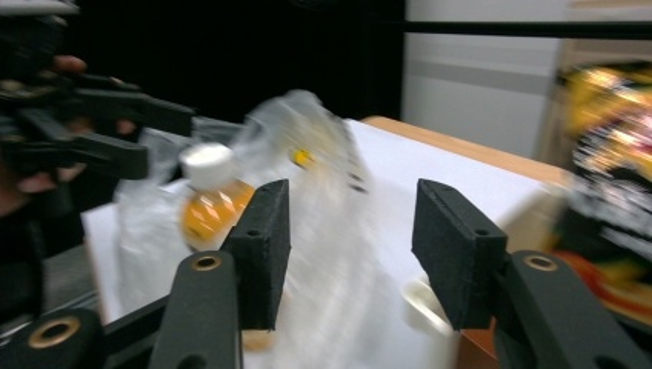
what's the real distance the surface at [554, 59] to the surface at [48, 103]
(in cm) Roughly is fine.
148 cm
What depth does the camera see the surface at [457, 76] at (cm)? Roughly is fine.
153 cm
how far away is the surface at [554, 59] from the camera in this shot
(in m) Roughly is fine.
1.22 m
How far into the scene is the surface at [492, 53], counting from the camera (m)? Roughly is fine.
1.37 m
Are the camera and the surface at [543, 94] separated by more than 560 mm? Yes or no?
yes
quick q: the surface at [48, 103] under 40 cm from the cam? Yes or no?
yes
